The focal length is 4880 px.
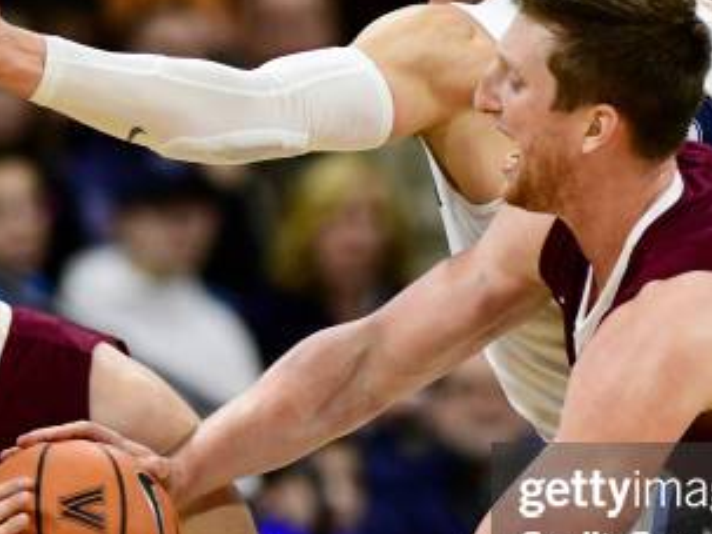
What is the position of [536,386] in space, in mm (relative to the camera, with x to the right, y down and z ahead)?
(336, 222, 9042)

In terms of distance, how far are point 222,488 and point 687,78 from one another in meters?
1.58

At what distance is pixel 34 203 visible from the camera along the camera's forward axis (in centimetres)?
1420

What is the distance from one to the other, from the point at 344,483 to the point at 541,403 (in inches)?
188

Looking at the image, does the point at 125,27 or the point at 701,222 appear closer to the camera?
the point at 701,222

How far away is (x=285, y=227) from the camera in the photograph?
1509cm

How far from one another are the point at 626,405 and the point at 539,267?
1.12m

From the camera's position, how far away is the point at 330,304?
49.0 ft

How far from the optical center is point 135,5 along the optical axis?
18917 millimetres

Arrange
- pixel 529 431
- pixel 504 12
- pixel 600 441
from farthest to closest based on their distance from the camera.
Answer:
pixel 529 431 → pixel 504 12 → pixel 600 441

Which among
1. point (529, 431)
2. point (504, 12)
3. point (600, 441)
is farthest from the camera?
point (529, 431)

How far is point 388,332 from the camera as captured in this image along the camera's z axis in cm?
877

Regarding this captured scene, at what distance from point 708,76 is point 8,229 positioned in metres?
5.99

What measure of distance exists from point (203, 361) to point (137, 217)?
472 mm

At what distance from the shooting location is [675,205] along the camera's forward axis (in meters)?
7.50

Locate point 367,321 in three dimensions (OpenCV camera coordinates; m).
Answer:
(0.02, 0.10, 8.85)

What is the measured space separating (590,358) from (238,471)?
59.9 inches

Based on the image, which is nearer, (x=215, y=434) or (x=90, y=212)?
(x=215, y=434)

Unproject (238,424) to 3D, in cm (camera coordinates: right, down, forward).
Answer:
(-21, 28, 862)

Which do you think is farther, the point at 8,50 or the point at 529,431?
the point at 529,431

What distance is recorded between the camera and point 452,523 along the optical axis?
43.7 ft

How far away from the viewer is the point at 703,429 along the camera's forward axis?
7.64 meters

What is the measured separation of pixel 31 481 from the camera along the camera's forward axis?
7724 millimetres
